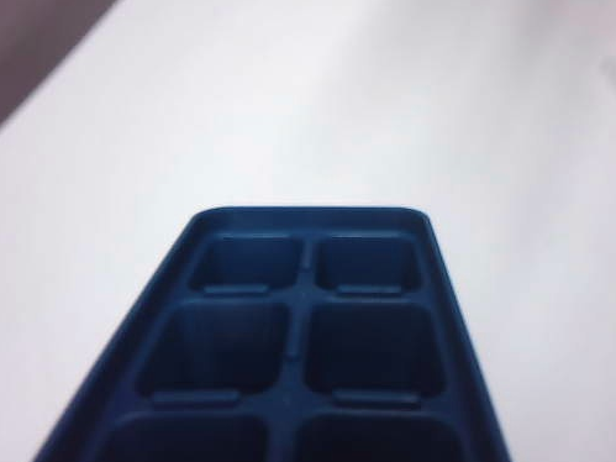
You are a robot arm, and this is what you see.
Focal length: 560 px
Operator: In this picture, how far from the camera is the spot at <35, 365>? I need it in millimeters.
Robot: 284
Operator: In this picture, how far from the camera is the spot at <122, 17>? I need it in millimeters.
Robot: 396
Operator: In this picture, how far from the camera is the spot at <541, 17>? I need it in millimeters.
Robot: 368
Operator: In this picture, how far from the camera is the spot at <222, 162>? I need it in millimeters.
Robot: 332
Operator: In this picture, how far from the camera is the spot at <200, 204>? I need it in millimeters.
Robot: 320
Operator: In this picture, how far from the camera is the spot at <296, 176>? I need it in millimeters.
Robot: 324
